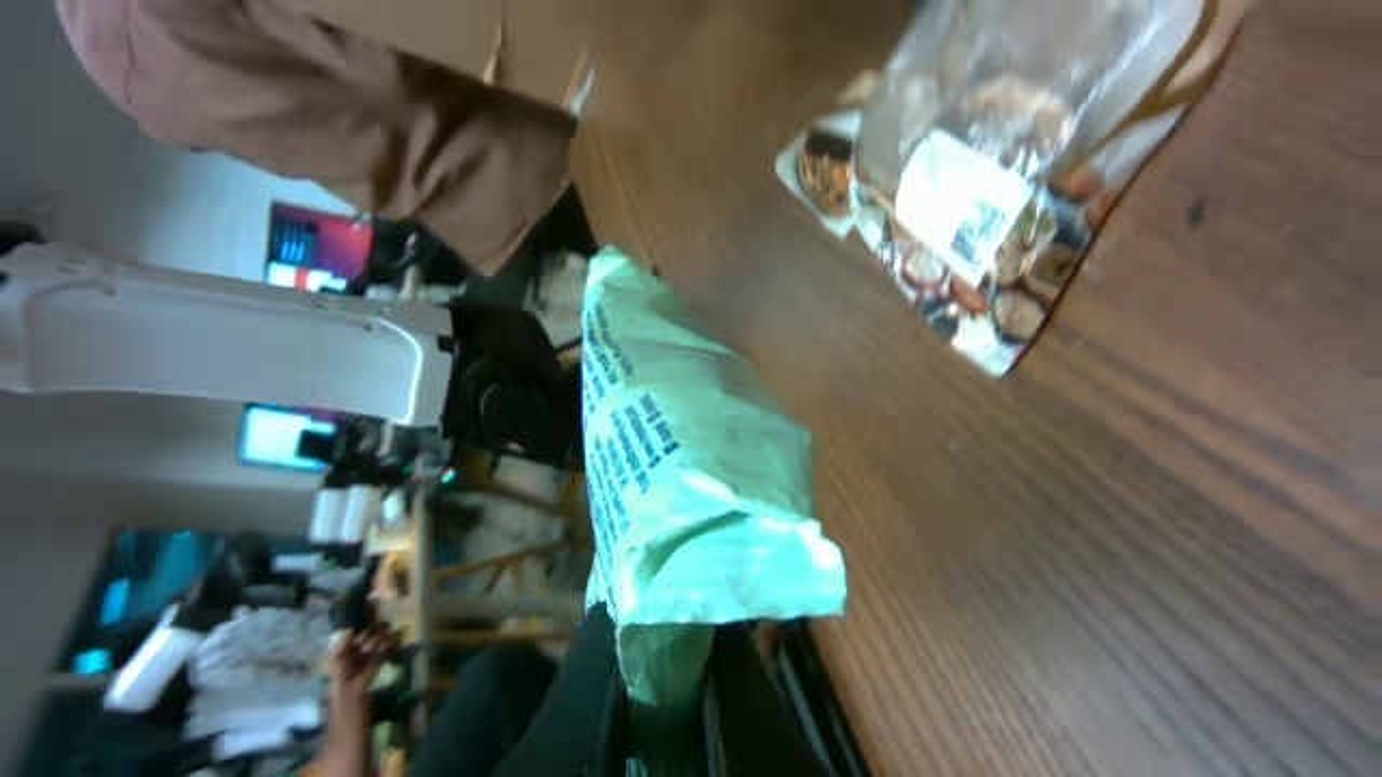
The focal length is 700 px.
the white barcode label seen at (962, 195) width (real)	3.8 cm
